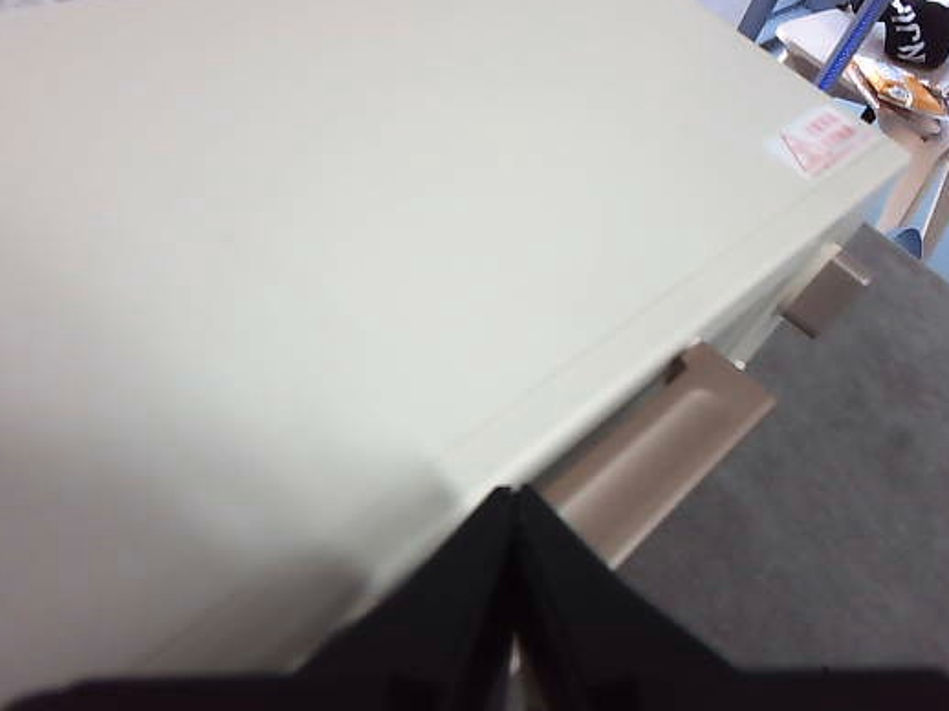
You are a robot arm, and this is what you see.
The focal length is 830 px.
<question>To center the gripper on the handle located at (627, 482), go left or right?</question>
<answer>Horizontally, the handle located at (627, 482) is offset from the gripper to the right.</answer>
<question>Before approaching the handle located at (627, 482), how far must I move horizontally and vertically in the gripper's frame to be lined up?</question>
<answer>In the end effector's frame, pointing the fingers straight at the handle located at (627, 482) calls for a shift of 2.5 centimeters right and 2.5 centimeters down.</answer>
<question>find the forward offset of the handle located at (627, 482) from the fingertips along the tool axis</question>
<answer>Moving straight along its axis, the tool tip reaches the level of the handle located at (627, 482) after 6.1 centimeters.</answer>
